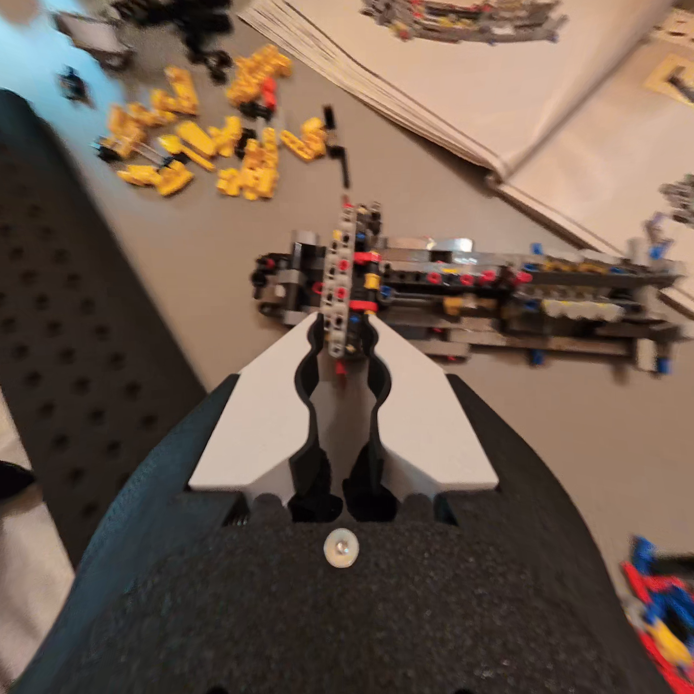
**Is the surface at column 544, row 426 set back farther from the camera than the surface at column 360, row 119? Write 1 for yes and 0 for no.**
0

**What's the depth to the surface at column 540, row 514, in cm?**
5.8

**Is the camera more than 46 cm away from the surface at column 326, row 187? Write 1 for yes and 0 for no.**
0

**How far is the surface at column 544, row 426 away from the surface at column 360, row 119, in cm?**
24.1

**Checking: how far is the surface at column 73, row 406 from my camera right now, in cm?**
16.5

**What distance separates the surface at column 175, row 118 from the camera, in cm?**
23.0

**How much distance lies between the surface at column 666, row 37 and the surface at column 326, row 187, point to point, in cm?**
25.6

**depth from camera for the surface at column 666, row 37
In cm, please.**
20.1

